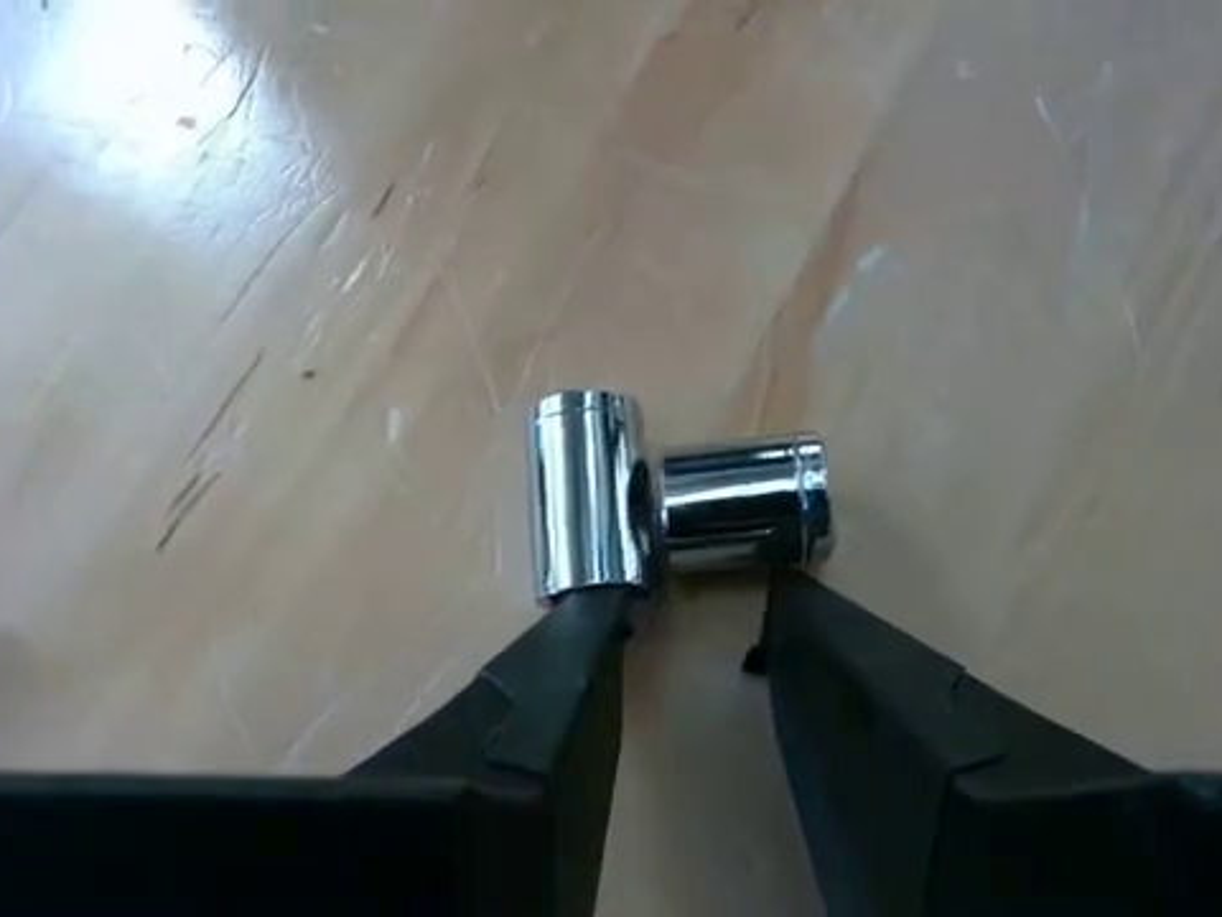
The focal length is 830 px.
1. will need to grip the short shiny chrome cylinder at [744, 520], how wide is it
(in m)
Around 0.020 metres, I'd say.
